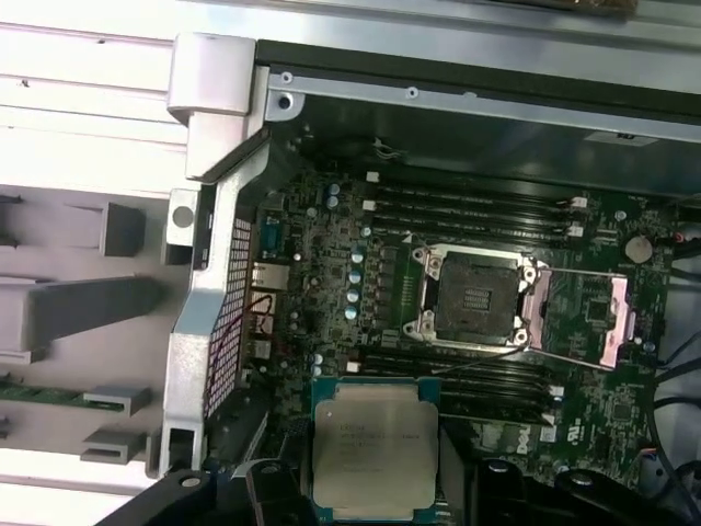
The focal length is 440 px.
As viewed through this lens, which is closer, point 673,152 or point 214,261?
point 214,261

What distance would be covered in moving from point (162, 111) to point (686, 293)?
0.436 metres

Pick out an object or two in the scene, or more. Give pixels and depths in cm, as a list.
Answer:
- cpu [372, 444]: 14.9 cm

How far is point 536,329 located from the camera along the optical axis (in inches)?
12.39

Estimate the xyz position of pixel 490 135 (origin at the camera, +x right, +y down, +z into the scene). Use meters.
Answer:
(0.075, -0.071, 0.230)

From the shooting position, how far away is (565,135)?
0.215m

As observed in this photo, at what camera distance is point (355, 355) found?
308 mm

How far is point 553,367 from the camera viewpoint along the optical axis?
32.7 cm

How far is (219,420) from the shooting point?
0.257 m

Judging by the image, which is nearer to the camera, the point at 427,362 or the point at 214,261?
the point at 214,261

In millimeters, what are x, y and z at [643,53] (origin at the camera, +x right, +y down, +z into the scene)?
(236, -173, 343)

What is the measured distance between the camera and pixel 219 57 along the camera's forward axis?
0.170m

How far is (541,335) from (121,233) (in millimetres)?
319

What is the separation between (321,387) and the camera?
0.150 meters

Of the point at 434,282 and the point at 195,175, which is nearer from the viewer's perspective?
the point at 195,175

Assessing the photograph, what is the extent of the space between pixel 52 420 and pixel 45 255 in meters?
0.130

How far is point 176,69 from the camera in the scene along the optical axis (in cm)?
17.2

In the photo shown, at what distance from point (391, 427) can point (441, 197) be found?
8.29 inches
